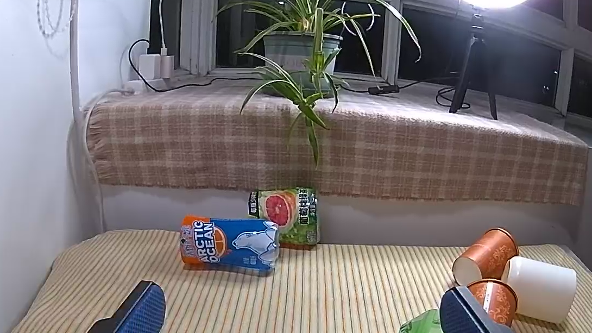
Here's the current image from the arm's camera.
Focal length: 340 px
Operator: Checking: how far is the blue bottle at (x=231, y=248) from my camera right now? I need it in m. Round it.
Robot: The camera is 0.40 m from the blue bottle at (x=231, y=248).
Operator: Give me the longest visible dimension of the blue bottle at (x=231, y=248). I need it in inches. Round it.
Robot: around 5 in
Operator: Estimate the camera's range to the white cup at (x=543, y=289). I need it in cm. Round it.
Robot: Maybe 31 cm.
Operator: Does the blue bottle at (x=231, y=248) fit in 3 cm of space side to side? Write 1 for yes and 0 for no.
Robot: 0
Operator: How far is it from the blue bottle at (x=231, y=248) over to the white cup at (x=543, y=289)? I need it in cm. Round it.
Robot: Looks like 38 cm.
